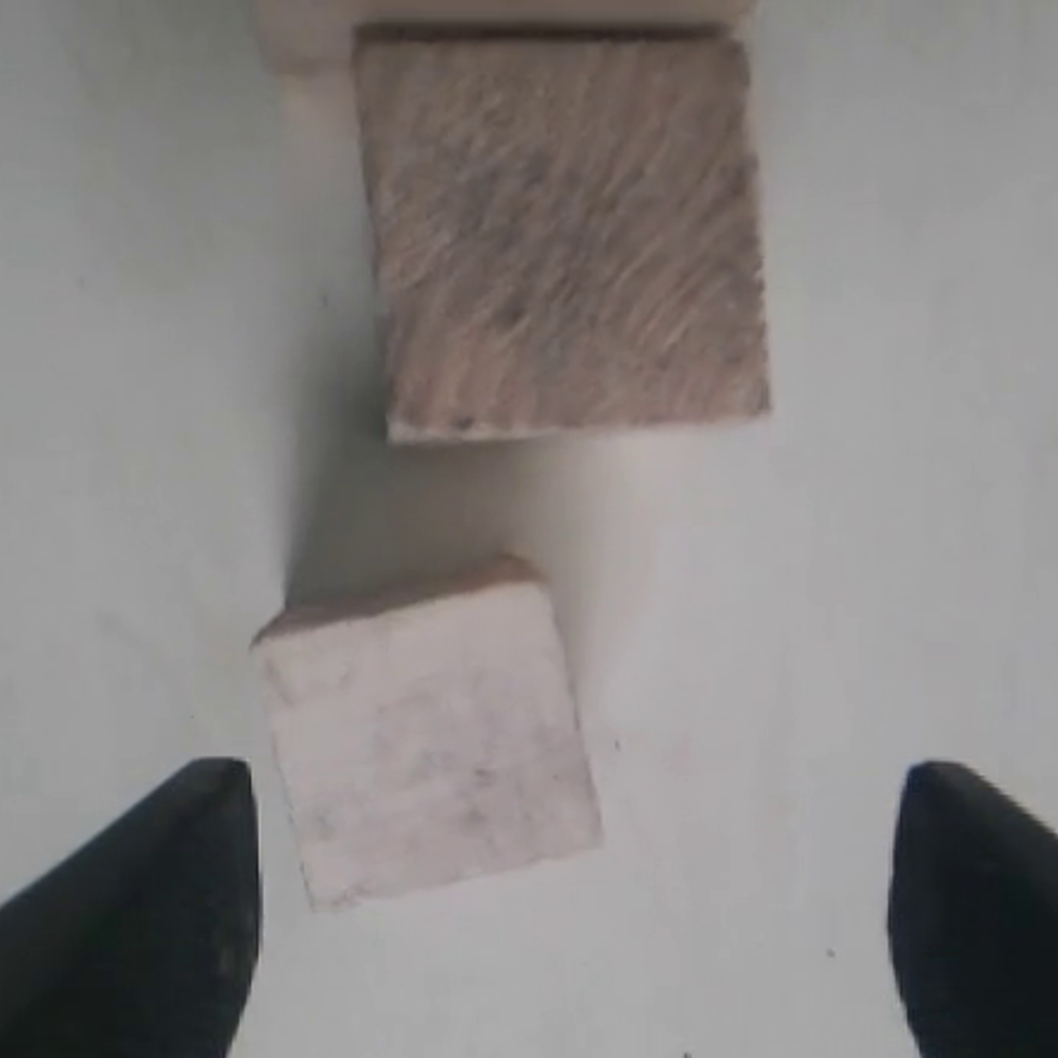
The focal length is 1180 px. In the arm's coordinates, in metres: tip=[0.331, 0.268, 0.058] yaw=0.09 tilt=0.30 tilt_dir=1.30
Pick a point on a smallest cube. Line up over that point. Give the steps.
Smallest cube: pixel (432, 733)
Spot straight below the gripper: (543, 768)
Offset right in the picture ≈ -0.015 m
Offset up in the picture ≈ 0.004 m
Picture right, in the arm's axes = (cos(yaw), sin(yaw)) = (cos(0.09), sin(0.09)) = (0.996, 0.090)
Picture up, in the arm's axes = (-sin(yaw), cos(yaw)) = (-0.090, 0.996)
Move = offset right × picture right + offset up × picture up = -0.015 × (0.996, 0.090) + 0.004 × (-0.090, 0.996) = (-0.015, 0.003) m
Target = tip + move = (0.331, 0.268) + (-0.015, 0.003) = (0.316, 0.271) m
Distance to move = √((-0.015)² + 0.003²) = 0.015 m
Lined up before moving (within 0.02 m)? 0.015 < 0.02, so yes
